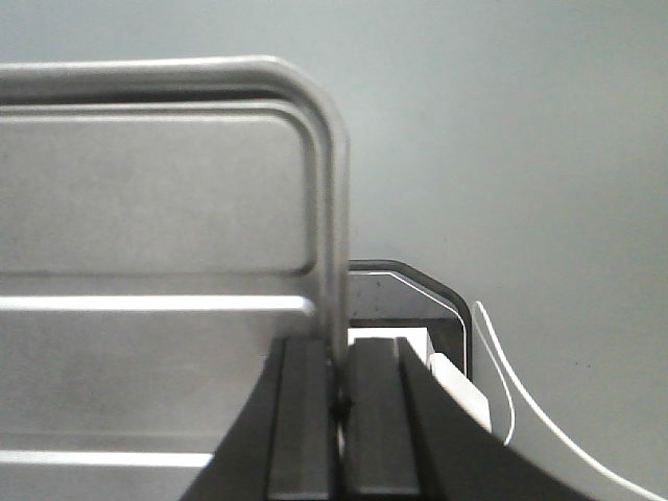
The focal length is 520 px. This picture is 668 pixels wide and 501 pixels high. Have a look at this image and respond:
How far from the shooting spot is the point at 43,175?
129 millimetres

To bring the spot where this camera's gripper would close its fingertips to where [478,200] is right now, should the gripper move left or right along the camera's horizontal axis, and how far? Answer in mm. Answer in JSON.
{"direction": "right", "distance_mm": 266}

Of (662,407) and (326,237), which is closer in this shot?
(326,237)

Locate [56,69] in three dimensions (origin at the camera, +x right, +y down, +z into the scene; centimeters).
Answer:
(-6.4, -3.8, 11.9)

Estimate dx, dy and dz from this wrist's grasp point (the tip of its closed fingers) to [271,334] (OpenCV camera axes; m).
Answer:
(-0.017, -0.003, 0.017)

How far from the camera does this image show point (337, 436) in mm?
100

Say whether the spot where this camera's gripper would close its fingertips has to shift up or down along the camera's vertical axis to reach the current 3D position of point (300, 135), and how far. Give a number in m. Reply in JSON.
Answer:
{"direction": "up", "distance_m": 0.054}

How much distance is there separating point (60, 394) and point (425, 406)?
114 millimetres

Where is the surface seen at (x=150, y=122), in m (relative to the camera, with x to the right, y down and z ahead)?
(-0.045, -0.027, 0.125)

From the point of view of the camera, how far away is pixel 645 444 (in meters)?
1.03

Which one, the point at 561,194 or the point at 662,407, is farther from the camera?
the point at 561,194

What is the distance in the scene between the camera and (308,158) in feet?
0.41

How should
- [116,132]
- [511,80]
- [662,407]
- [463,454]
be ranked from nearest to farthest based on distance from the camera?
[463,454] → [116,132] → [662,407] → [511,80]

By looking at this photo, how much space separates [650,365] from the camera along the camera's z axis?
1009 mm

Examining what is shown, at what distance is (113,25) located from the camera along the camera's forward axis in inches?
38.75

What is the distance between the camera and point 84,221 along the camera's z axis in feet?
0.43

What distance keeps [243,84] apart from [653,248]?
1076mm

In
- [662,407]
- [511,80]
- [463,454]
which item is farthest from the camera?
[511,80]

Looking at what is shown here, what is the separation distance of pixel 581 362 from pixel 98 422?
1.01 m

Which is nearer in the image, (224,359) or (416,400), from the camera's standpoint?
(416,400)

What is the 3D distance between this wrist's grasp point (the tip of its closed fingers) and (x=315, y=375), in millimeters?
34

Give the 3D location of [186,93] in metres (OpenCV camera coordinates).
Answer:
(-0.035, -0.033, 0.121)

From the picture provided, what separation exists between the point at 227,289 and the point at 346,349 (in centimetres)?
3.5

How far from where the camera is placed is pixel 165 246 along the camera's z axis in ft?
0.44

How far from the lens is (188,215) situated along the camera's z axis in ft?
0.43

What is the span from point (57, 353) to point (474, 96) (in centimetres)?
90.3

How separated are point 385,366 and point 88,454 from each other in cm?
10.6
